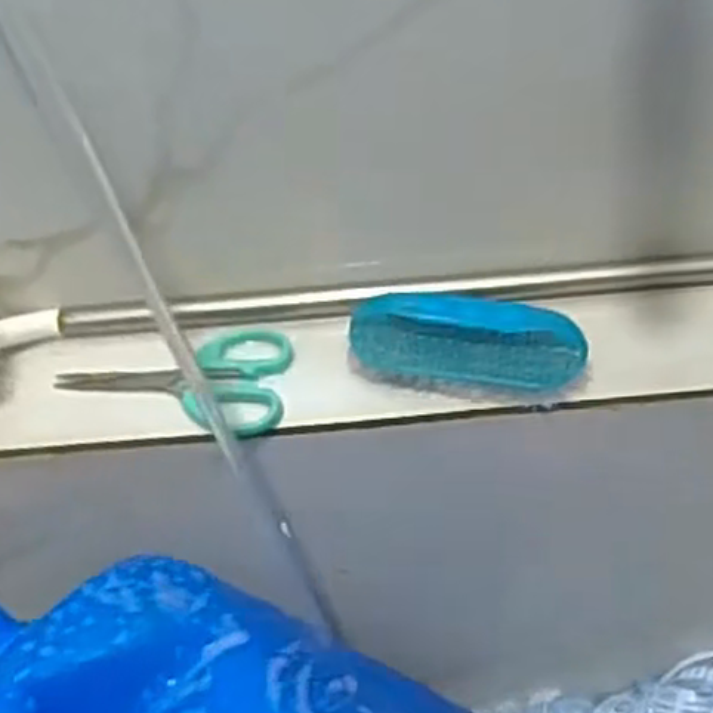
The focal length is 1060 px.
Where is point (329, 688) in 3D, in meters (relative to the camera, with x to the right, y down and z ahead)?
(-0.013, 0.163, 0.516)

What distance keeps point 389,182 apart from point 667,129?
0.474 feet

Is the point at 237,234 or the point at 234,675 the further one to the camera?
the point at 237,234

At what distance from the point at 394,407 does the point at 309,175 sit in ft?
0.421

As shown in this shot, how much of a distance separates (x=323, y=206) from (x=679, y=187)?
0.189 meters

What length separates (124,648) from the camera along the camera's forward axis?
0.478m

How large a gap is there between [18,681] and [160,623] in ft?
0.211

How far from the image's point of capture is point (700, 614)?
0.824 m

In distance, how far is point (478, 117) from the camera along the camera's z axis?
529 millimetres

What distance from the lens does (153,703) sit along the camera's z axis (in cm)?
49.7

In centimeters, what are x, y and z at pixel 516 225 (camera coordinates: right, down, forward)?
(8.7, -7.0, 57.0)

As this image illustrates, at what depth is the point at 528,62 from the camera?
0.502m

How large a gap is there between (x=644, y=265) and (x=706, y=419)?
27.6 cm

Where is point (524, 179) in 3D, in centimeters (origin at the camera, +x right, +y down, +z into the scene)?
(8.8, -9.2, 55.3)

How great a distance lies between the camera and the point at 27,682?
462 mm

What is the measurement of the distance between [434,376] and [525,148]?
0.411ft

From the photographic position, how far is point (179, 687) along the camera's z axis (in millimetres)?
497

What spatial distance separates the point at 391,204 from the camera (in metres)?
0.573

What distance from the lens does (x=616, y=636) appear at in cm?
86.0
